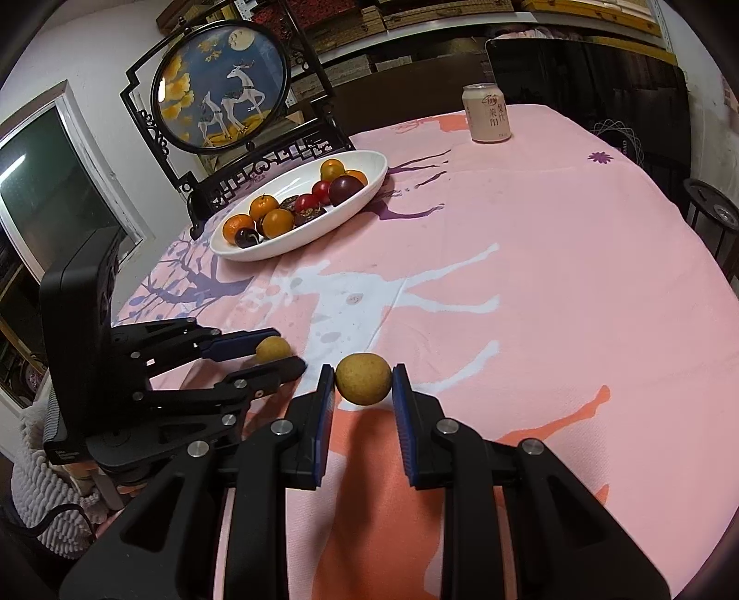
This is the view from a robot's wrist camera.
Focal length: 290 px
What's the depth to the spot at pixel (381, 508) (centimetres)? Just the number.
10.7
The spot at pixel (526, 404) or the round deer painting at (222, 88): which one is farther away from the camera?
round deer painting at (222, 88)
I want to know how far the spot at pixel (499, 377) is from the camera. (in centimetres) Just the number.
13.2
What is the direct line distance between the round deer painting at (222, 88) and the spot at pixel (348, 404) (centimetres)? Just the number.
60.7
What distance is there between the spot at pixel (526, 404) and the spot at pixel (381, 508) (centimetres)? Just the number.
8.6
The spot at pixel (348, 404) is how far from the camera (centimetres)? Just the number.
15.4
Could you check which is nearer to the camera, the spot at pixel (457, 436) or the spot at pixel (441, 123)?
spot at pixel (457, 436)
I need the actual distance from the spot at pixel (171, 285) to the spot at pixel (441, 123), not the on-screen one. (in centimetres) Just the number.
59.4
